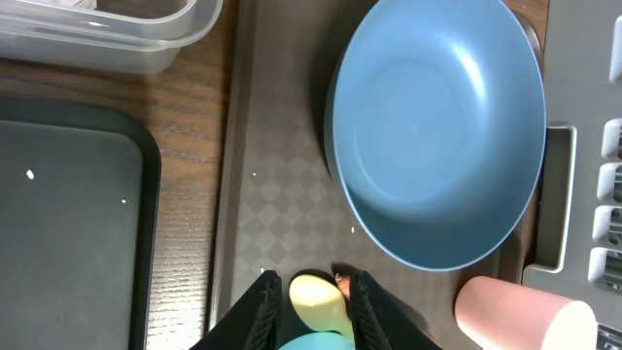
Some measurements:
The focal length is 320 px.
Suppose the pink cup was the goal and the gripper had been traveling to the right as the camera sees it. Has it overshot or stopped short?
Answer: stopped short
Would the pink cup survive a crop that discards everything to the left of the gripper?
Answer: yes
